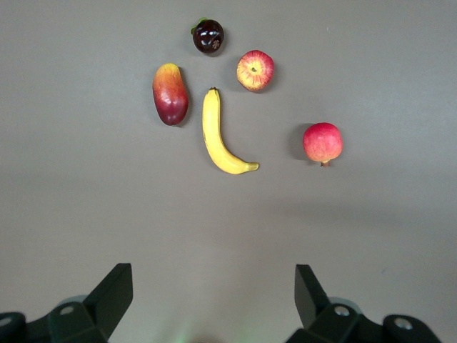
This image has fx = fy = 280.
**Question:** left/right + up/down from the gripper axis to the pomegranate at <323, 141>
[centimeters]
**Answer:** Right 18.3 centimeters; up 9.3 centimeters

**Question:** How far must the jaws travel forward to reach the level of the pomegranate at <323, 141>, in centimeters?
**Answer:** 36.4 centimeters

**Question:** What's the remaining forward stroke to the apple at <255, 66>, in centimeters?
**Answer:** 36.9 centimeters

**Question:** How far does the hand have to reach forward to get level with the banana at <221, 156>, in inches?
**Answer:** 16.5 inches

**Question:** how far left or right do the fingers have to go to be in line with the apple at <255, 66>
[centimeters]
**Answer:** Right 5.6 centimeters

